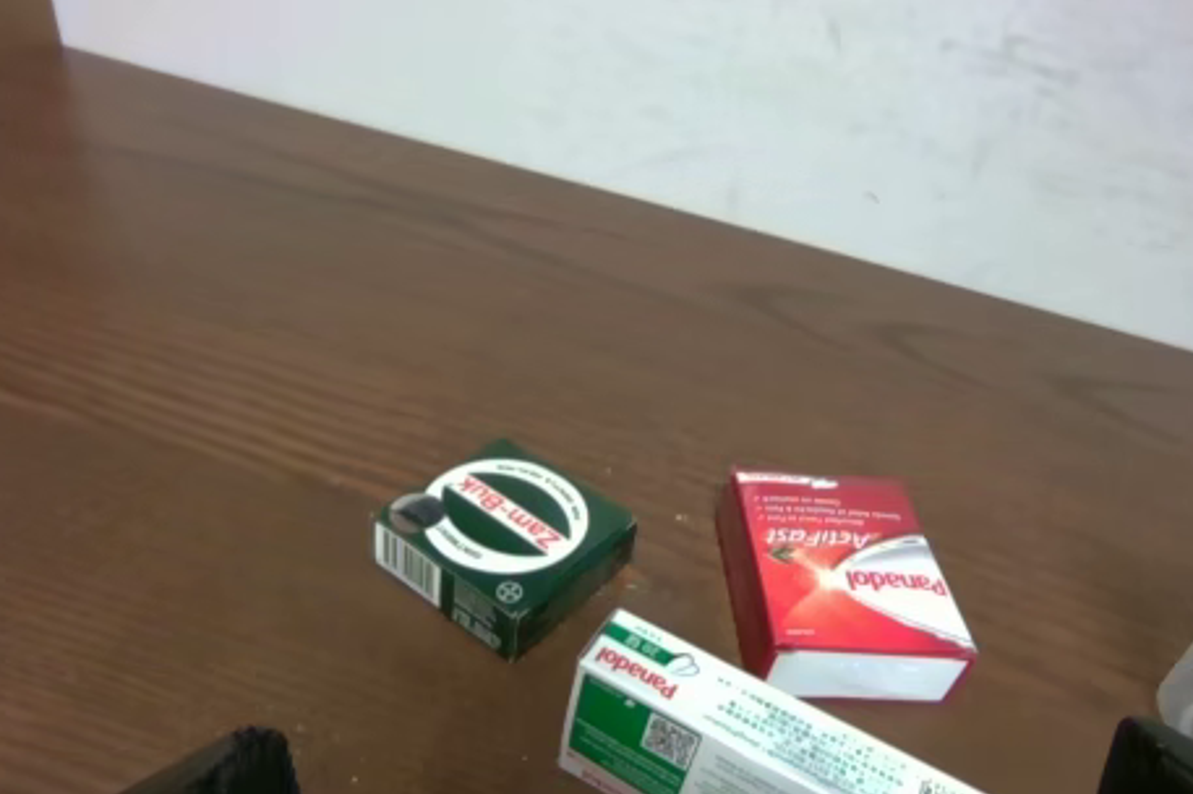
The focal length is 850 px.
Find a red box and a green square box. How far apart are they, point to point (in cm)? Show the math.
Red box: at (844, 607), depth ≈ 28.2 cm
Green square box: at (502, 541), depth ≈ 27.9 cm
Difference in the image plane ≈ 11.5 cm
Depth difference = 28.2 − 27.9 = 0.3 cm
Straight-line distance = √(difference in the image plane² + depth difference²) = √(11.5² + 0.3²) = 11.5 cm
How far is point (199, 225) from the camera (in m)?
0.454
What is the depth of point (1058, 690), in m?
0.311
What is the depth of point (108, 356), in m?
0.354
